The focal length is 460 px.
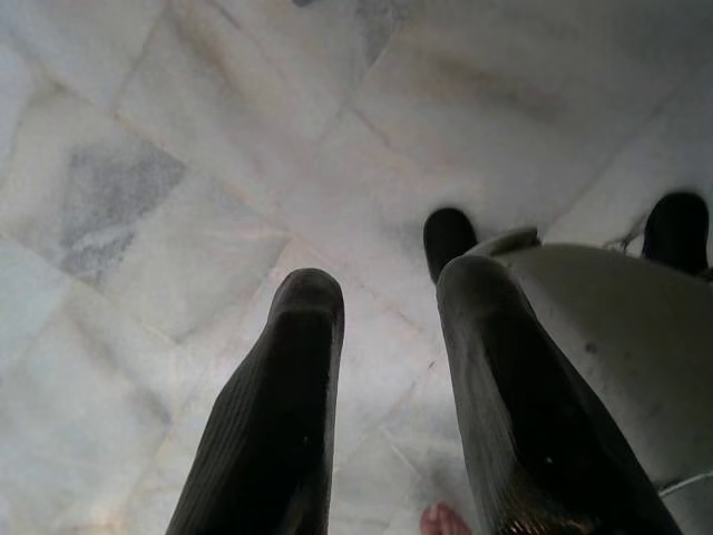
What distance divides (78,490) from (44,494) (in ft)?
0.214

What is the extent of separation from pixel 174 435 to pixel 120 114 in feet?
1.611

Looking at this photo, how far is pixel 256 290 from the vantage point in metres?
0.657

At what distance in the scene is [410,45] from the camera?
0.584 m

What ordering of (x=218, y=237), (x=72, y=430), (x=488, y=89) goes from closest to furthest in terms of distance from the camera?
(x=488, y=89) → (x=218, y=237) → (x=72, y=430)

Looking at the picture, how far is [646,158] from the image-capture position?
577 millimetres

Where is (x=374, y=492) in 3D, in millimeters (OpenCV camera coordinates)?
(24, 348, 695)

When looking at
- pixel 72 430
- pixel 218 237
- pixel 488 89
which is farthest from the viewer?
pixel 72 430

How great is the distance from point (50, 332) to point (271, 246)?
387 mm

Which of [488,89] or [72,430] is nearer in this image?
[488,89]

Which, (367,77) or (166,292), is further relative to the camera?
(166,292)

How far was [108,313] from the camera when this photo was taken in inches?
27.20

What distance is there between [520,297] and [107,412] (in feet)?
2.646

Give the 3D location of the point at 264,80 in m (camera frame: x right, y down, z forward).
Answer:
(-0.127, -0.248, 0.611)

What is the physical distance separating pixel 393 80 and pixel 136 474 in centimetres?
72.7

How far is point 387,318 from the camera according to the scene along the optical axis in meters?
0.645

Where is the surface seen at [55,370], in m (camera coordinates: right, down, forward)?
(-0.484, 0.168, 0.720)

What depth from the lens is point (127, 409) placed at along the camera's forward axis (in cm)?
71.8

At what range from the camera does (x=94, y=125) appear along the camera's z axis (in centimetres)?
64.9

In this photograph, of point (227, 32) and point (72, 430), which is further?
point (72, 430)

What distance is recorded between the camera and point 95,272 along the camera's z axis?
681 millimetres

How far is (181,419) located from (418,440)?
369 millimetres

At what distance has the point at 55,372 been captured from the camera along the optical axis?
72.0cm
